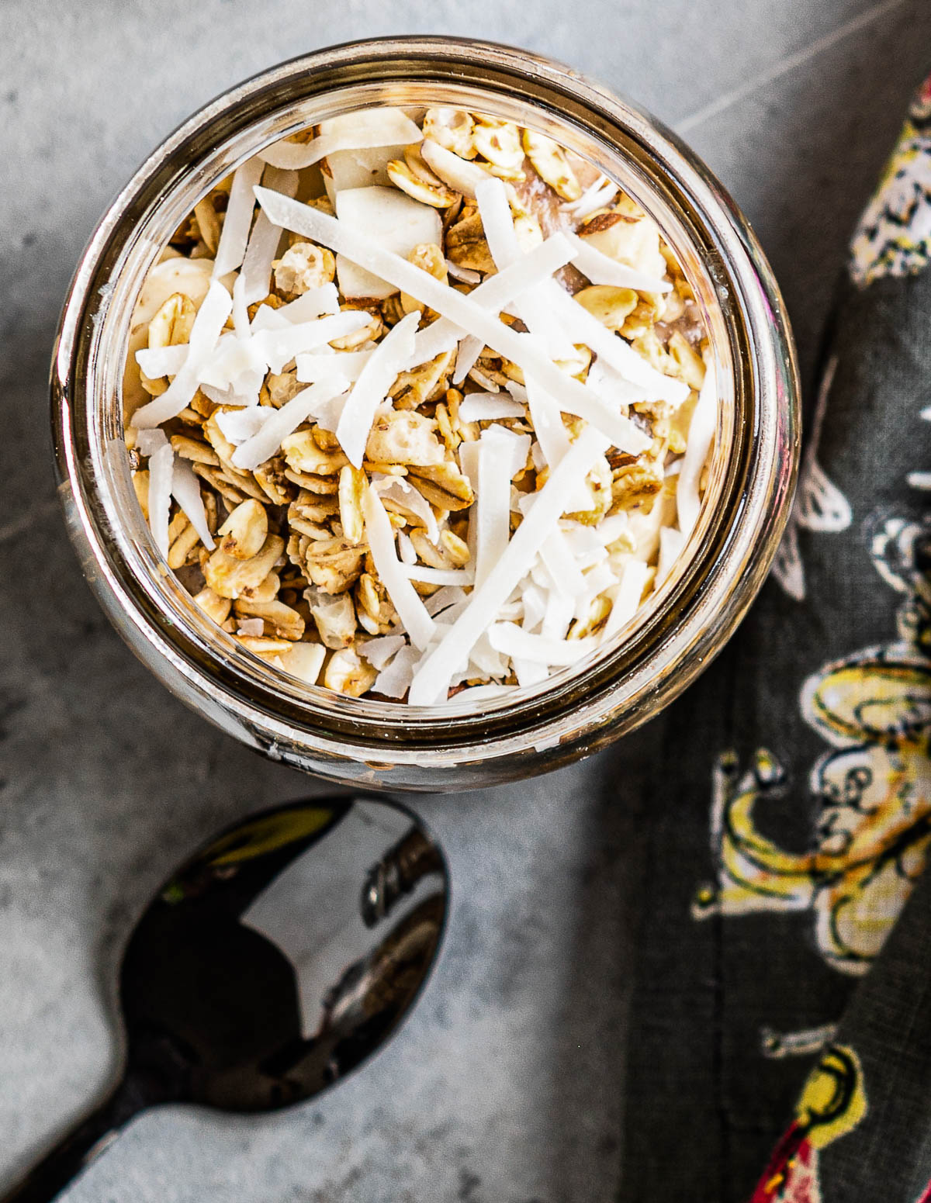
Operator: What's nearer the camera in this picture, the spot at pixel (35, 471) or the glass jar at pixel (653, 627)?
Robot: the glass jar at pixel (653, 627)
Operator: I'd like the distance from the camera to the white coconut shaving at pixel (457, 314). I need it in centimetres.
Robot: 19 cm
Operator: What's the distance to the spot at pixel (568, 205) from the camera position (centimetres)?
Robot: 20 cm
